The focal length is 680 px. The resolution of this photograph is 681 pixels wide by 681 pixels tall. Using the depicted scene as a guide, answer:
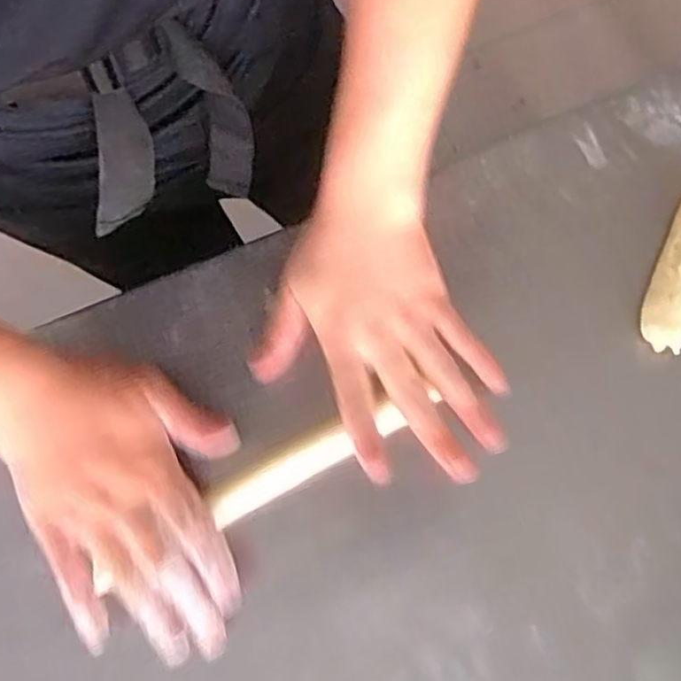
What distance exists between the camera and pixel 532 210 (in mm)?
507

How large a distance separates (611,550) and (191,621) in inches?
10.17

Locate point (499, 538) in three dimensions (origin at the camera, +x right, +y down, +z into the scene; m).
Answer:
(0.102, 0.125, 0.449)

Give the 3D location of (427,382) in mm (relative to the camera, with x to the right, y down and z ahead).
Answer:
(58, 26, 453)

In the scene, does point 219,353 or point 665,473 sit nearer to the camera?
point 665,473

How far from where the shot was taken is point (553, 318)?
1.580 feet

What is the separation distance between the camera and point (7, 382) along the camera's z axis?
0.427m

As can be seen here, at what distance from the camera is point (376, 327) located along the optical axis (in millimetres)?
453

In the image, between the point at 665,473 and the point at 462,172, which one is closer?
the point at 665,473

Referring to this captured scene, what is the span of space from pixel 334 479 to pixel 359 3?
0.301 meters

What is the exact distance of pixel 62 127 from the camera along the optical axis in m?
0.390

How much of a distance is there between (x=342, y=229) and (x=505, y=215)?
0.456ft

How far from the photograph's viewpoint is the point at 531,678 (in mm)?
423

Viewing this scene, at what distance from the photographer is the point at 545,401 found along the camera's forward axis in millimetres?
468

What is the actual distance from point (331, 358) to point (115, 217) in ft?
0.536

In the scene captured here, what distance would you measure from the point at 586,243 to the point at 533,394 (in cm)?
12.3

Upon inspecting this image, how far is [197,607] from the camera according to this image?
0.434 m

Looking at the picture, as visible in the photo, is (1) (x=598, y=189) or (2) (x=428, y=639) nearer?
(2) (x=428, y=639)

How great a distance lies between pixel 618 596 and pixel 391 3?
0.381m

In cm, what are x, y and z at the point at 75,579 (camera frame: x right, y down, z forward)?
(-15.7, 14.0, 43.9)

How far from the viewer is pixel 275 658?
0.432 meters
